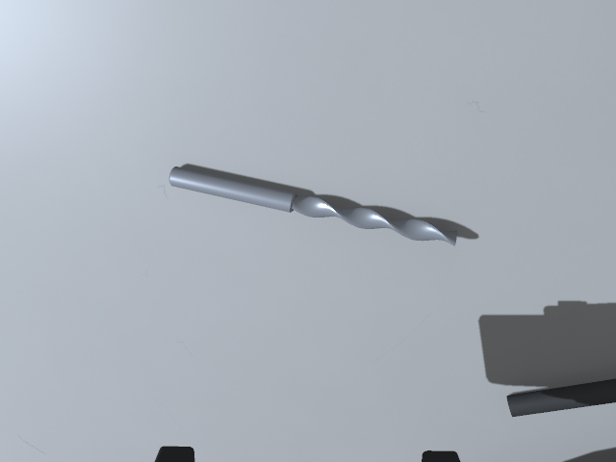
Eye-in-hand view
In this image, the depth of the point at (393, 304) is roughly 16.3 cm.
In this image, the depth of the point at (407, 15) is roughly 12.8 cm.
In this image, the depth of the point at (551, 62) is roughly 12.6 cm.
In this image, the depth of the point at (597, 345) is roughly 15.5 cm.
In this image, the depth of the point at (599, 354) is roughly 15.6 cm.
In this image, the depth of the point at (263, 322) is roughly 17.7 cm.
